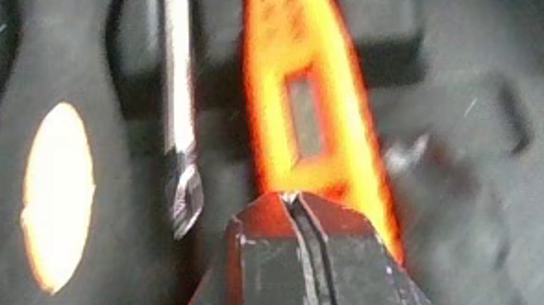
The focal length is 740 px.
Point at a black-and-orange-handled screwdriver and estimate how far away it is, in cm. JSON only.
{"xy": [315, 143], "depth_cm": 10.8}
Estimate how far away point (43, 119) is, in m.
0.113
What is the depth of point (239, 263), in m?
0.074
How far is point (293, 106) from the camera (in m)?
0.112
